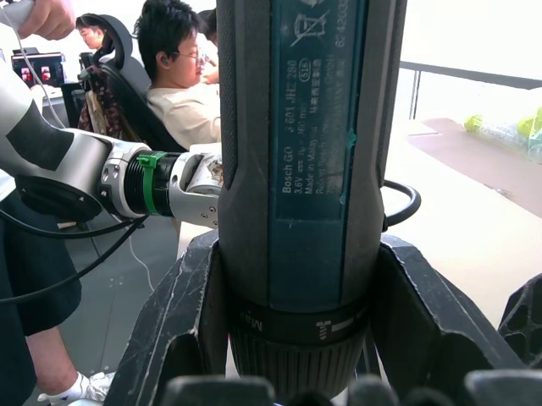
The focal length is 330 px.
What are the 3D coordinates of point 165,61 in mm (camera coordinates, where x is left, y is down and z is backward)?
(301, -398, -929)

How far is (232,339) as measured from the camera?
8.7 centimetres

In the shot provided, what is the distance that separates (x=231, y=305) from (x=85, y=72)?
1.11 metres

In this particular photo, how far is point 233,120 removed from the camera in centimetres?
6.2

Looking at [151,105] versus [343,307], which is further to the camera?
[151,105]

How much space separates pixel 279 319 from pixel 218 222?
2.5 cm

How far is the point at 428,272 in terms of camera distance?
0.07m

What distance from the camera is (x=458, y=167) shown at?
1.695 feet

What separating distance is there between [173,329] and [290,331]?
0.03 meters

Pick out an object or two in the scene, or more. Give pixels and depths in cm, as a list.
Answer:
- seated person (182,75): 95.8 cm

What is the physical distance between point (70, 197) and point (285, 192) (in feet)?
0.86

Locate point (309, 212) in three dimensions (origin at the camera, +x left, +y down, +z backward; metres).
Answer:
(-0.007, 0.002, -0.061)

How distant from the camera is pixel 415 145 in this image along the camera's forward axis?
625mm

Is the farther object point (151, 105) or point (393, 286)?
point (151, 105)

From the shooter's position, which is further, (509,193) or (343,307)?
(509,193)

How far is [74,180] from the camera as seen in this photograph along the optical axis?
0.26 meters

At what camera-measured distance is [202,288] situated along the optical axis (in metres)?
0.06

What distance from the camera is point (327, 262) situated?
0.07 m
